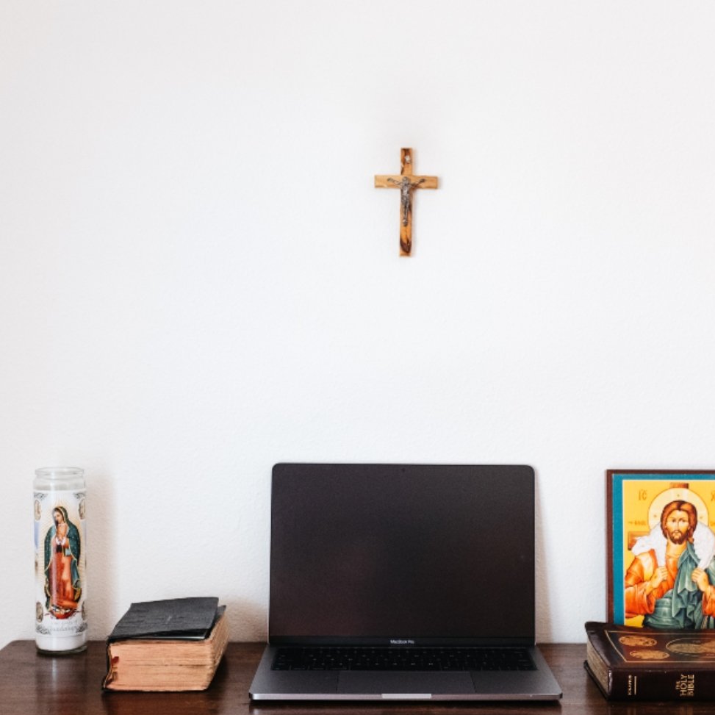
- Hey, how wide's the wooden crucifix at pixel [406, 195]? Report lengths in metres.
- Roughly 0.07 m
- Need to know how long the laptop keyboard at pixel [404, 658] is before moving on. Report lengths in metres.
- Roughly 0.28 m
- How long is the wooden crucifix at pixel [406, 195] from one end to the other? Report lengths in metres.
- Roughly 0.12 m
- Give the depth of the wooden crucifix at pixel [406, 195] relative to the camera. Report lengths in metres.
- Roughly 1.50 m
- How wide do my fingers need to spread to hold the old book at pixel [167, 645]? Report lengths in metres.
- Roughly 0.10 m
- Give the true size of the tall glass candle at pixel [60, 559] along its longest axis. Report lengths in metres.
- Roughly 0.20 m
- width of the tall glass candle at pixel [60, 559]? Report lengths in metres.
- Roughly 0.05 m
